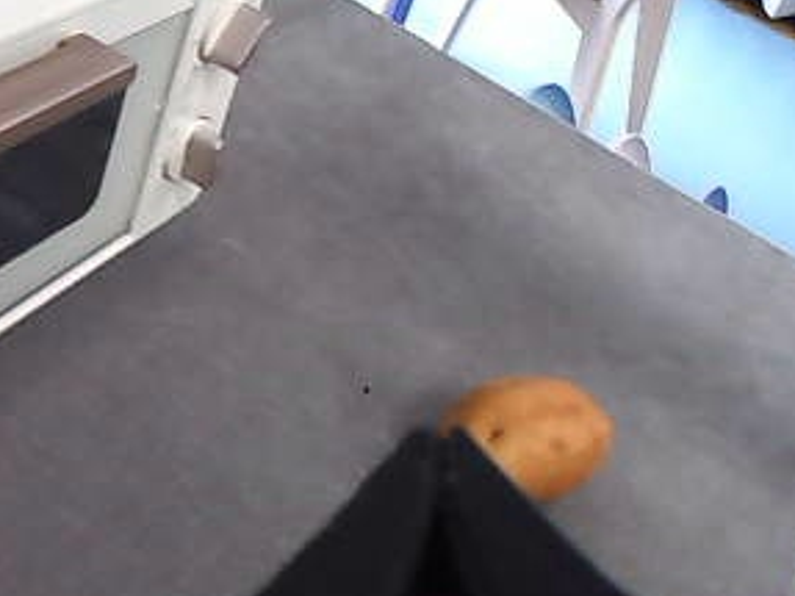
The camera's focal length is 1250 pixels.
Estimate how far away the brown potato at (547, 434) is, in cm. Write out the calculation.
Actual span ≈ 6.9 cm
Edge pixels: (485, 386), (594, 471)
Apparent span = sqrt((594 - 485)^2 + (471 - 386)^2) = 138 px
Depth = focal length * actual span / apparent span = 1250 * 6.9 / 138 = 62.5 cm
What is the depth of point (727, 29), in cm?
329.3
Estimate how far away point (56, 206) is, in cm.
56.2
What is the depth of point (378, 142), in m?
0.856
